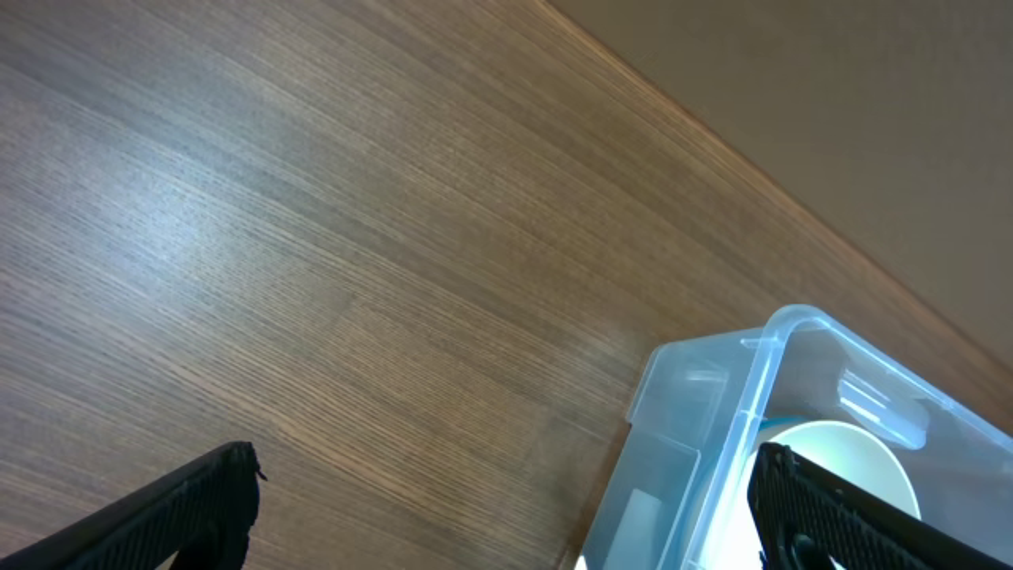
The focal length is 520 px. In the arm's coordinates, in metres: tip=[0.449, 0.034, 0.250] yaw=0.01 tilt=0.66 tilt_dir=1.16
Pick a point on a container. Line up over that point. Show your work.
Container: pixel (793, 369)
Where the gripper would land: (385, 387)
Gap right in the picture ≈ 0.254 m
Gap up in the picture ≈ 0.014 m
Picture right, in the arm's axes = (cos(yaw), sin(yaw)) = (cos(0.01), sin(0.01)) = (1.000, 0.010)
Picture up, in the arm's axes = (-sin(yaw), cos(yaw)) = (-0.010, 1.000)
Move = gap right × picture right + gap up × picture up = 0.254 × (1.000, 0.010) + 0.014 × (-0.010, 1.000) = (0.254, 0.017) m
New position = tip + move = (0.449, 0.034) + (0.254, 0.017) = (0.703, 0.051) m
Length of the move = √(0.254² + 0.017²) = 0.255 m
Already lined up (within 0.02 m)? 0.255 ≥ 0.02, so no
